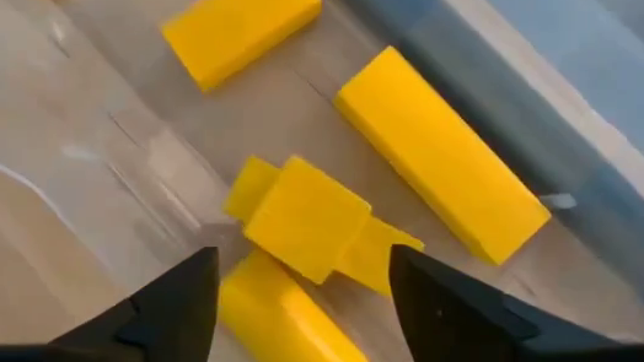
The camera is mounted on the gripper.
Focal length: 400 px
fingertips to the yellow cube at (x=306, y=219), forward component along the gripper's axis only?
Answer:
Along where the gripper points, the separation between its tips and the yellow cube at (x=306, y=219) is 1.2 inches.
